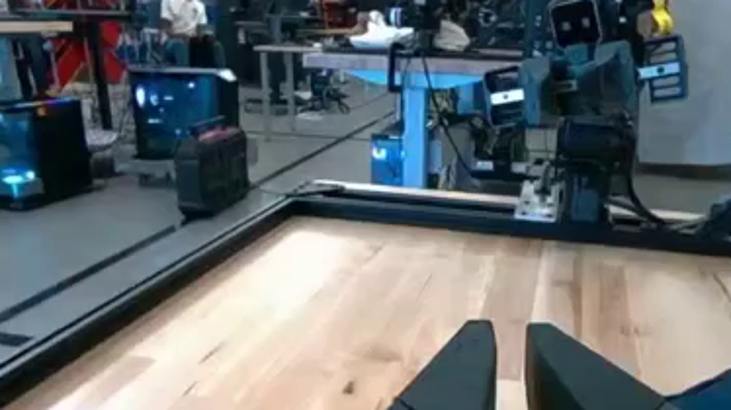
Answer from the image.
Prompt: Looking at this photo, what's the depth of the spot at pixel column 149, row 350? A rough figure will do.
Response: ~51cm.

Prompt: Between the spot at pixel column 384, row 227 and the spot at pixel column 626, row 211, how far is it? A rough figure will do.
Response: ~30cm.

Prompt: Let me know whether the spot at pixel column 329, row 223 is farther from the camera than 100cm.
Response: No.

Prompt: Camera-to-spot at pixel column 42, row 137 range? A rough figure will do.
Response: ~380cm.

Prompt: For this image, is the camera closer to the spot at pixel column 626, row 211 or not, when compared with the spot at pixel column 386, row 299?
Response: No.

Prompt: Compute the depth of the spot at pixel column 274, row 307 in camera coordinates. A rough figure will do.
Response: ~58cm.

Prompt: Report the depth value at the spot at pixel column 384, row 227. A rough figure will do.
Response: ~79cm.

